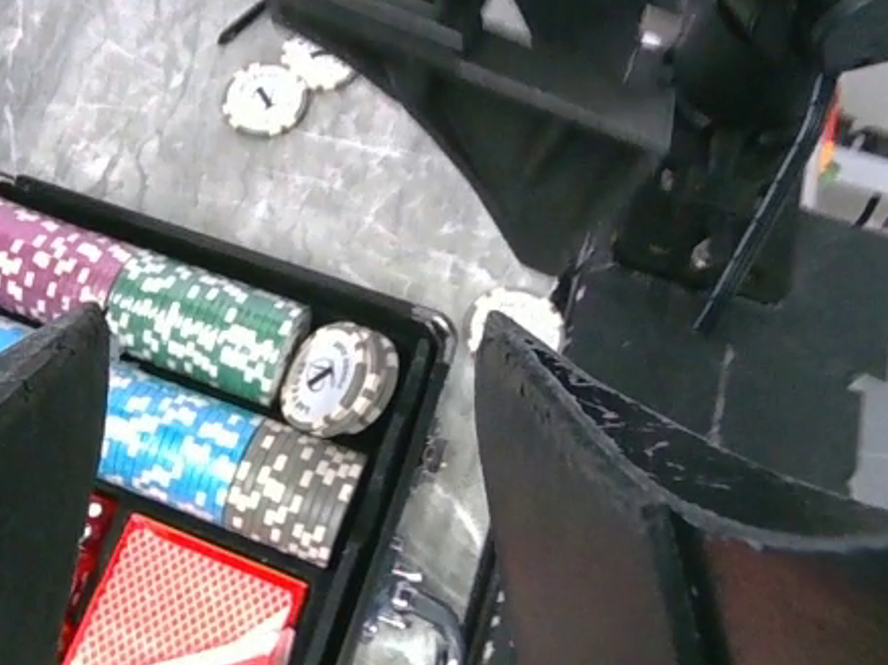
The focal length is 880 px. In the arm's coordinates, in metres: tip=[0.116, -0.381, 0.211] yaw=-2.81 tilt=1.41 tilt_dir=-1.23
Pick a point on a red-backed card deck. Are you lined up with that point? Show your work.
Red-backed card deck: pixel (183, 633)
Going straight down, the gripper lands at: (324, 510)
Gap right in the picture ≈ -0.046 m
Gap up in the picture ≈ -0.035 m
Picture right, in the arm's axes = (cos(yaw), sin(yaw)) = (cos(-2.81), sin(-2.81)) = (-0.946, -0.326)
Picture up, in the arm's axes = (-sin(yaw), cos(yaw)) = (0.326, -0.946)
Move = gap right · picture right + gap up · picture up = -0.046 · (-0.946, -0.326) + (-0.035) · (0.326, -0.946) = (0.032, 0.048) m
New position = tip + move = (0.116, -0.381) + (0.032, 0.048) = (0.148, -0.333) m
Distance to move = √(0.032² + 0.048²) = 0.058 m
Lined up (within 0.02 m)? 0.058 ≥ 0.02, so no
